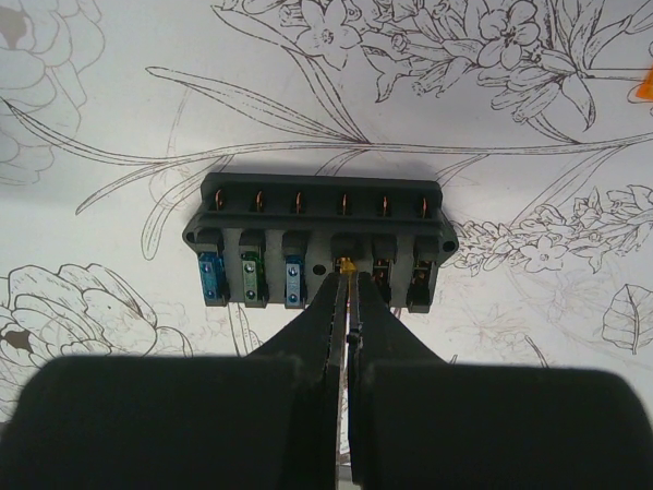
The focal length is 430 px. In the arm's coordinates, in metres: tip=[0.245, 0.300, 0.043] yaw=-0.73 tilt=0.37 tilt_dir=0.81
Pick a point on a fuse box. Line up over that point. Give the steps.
Fuse box: pixel (319, 240)
Spot straight below the gripper: (336, 265)
Offset right in the picture: about -0.006 m
Offset up in the picture: about 0.008 m
Picture right, in the arm's axes = (cos(yaw), sin(yaw)) = (cos(-0.73), sin(-0.73)) = (0.745, -0.667)
Picture up, in the arm's axes = (-sin(yaw), cos(yaw)) = (0.667, 0.745)
Move = offset right * picture right + offset up * picture up = -0.006 * (0.745, -0.667) + 0.008 * (0.667, 0.745) = (0.001, 0.010) m
Target = tip + move = (0.245, 0.300) + (0.001, 0.010) = (0.246, 0.310) m
Distance to move = sqrt(0.001^2 + 0.010^2) = 0.010 m
Lined up before the move (within 0.02 m)? 0.010 < 0.02, so yes
